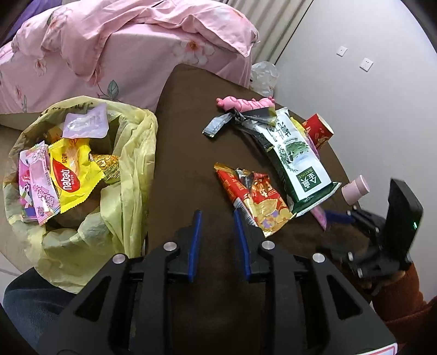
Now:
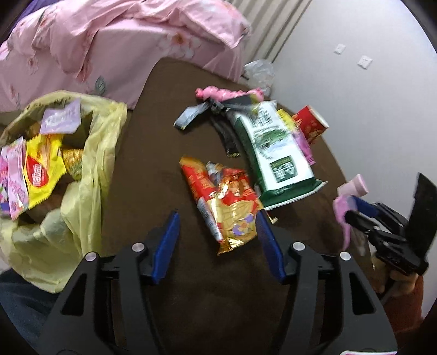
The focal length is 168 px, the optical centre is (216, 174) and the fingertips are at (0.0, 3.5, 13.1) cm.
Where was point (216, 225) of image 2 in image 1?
[253, 219]
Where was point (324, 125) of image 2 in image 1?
[330, 131]
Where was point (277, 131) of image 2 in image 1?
[297, 144]
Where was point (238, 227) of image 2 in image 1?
[266, 221]
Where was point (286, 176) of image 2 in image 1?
[311, 185]
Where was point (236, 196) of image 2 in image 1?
[263, 196]
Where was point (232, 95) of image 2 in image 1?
[249, 105]
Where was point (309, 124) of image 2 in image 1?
[318, 131]
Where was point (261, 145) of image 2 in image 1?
[286, 159]
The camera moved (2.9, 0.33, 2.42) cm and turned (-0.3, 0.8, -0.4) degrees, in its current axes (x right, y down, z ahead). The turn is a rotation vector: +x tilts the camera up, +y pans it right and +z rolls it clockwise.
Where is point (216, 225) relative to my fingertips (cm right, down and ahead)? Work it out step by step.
In image 1: (253, 219)
Lens distortion: small
Without the rotation = (253, 219) rotated by (0.3, -0.8, 0.4) degrees = (250, 218)
Shift in x = 250 − 216 = 34 px
Pixels from centre = 250 − 216 = 34 px
Depth = (focal length × move right − pixels from centre × move ahead) / shift = (168 × 2.9 − 34 × 2.42) / 34 = (487.2 − 82.28) / 34 = 404.92 / 34 = 11.9 cm
Right of the camera = (x − centre x) × depth / focal length = (216 − 216) × 11.9 / 168 = 0.0 cm
Down from the camera = (y − centre y) × depth / focal length = (225 − 174) × 11.9 / 168 = 3.6 cm
Offset = (right, down, depth) − fingertips = (0.0, 3.6, 11.9) − (0.0, 3.5, 13.1) = (0.0, 0.1, -1.2) cm
If I closed now, would that point be between the fingertips? yes
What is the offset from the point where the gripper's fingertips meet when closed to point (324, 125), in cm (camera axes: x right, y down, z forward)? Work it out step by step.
In image 1: (330, 131)
Lens distortion: too large to triangulate
Estimated depth ≈ 21.8 cm
Right of the camera ≈ 17.1 cm
Down from the camera ≈ -7.8 cm
Offset = (right, down, depth) − fingertips = (17.1, -7.8, 21.8) − (0.0, 3.5, 13.1) = (17.1, -11.3, 8.7) cm
If I closed now, would that point be between the fingertips? no
